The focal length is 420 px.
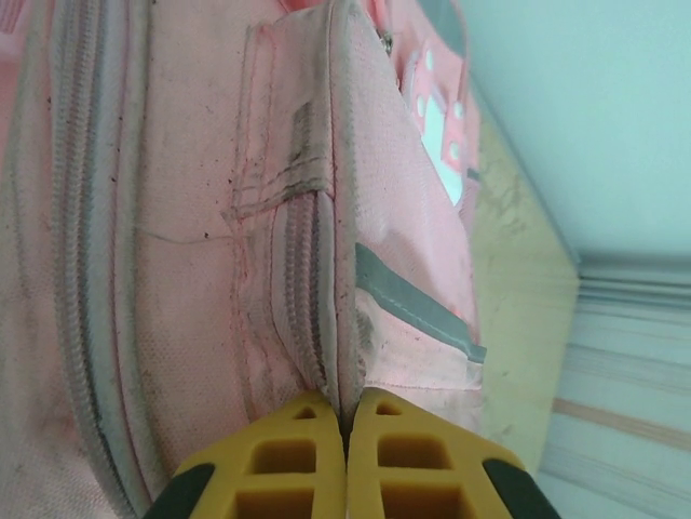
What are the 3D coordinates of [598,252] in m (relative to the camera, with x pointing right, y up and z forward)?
(0.520, 0.014, 0.850)

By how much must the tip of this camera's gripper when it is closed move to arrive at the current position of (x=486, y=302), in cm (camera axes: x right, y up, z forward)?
(18.0, -1.9, 43.9)

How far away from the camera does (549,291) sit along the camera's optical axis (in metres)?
0.686

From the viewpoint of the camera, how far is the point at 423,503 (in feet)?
0.198

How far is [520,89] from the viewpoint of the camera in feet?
1.829

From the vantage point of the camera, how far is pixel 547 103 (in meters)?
0.562

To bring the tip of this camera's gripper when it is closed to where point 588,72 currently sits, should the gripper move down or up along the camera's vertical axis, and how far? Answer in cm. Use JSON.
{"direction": "up", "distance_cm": 25.6}

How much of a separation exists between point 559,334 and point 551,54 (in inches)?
18.21

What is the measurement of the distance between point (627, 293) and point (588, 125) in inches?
15.25

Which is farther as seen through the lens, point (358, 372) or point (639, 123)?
point (639, 123)

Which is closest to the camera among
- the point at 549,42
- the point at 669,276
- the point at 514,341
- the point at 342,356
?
the point at 342,356

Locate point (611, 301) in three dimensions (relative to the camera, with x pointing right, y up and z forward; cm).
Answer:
(51.6, -7.9, 80.3)

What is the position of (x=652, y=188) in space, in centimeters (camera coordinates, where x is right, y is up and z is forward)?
(46.5, 10.6, 62.6)

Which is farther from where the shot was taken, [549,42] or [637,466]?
[637,466]

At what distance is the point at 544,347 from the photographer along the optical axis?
0.688 metres

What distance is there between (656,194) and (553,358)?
0.303 metres

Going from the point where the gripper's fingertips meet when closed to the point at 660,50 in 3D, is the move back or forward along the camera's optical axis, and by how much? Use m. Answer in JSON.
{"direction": "forward", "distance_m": 0.349}

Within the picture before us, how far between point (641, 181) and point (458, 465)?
2.361 ft

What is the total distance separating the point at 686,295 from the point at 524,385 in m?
0.362

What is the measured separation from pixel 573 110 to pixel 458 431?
23.85 inches

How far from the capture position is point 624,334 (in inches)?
30.12

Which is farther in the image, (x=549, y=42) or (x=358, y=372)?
(x=549, y=42)

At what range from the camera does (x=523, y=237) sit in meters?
0.602

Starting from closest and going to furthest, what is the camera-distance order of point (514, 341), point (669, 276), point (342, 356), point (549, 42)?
point (342, 356), point (549, 42), point (514, 341), point (669, 276)

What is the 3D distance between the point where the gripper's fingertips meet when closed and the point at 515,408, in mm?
609

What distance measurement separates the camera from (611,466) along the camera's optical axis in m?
0.689

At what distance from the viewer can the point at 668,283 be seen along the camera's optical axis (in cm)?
75.4
